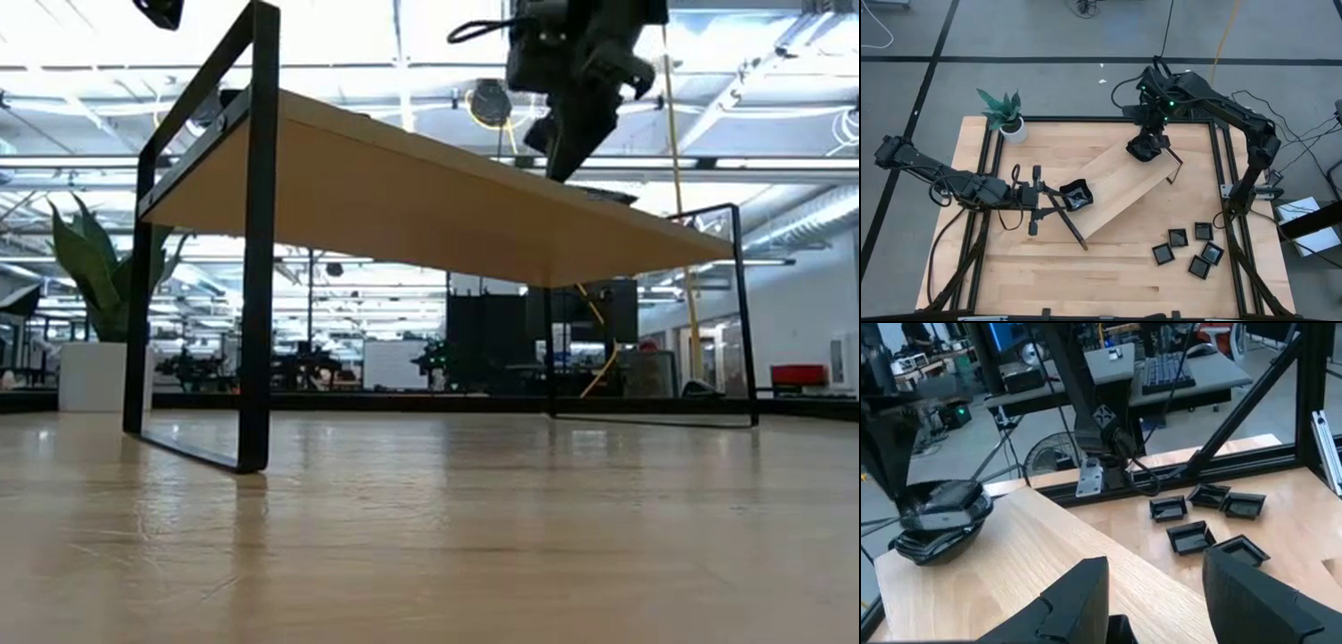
Query: Please report the distance between the fingertips and the plate at column 943, row 501. (in cm)
Result: ~31.2 centimetres.
